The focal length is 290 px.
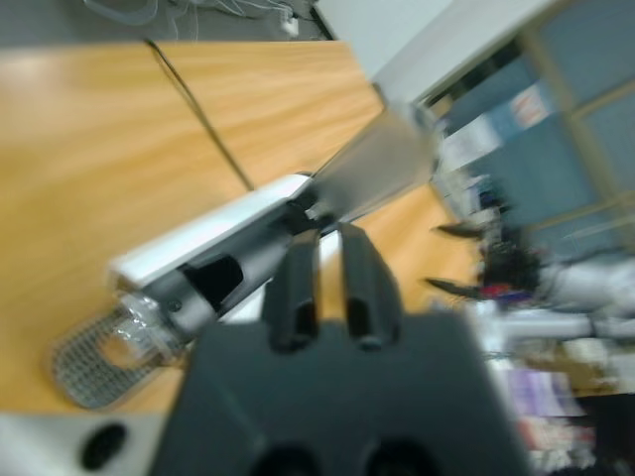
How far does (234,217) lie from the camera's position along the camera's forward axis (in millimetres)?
241

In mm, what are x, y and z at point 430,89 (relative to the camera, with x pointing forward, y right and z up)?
(1490, 537, 849)

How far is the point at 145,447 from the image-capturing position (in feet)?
1.061

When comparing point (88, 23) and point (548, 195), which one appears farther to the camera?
point (548, 195)

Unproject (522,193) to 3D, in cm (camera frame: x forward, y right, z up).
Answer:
(212.2, 143.2, 45.7)

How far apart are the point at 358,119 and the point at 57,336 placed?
0.744 meters

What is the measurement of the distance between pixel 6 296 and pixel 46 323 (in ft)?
0.150

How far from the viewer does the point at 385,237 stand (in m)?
0.697

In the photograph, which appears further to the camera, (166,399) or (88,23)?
(88,23)

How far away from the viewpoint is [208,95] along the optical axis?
50.3 cm

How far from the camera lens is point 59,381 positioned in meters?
0.297

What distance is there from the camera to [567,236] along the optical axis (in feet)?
6.913

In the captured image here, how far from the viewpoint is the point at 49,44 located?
3.175 feet

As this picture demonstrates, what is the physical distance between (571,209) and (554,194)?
6.06 inches

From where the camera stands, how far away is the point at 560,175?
1.944 meters

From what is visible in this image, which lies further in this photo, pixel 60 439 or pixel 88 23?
pixel 88 23

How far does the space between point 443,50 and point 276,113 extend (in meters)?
1.213

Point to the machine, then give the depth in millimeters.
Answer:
[213,248], 216 millimeters
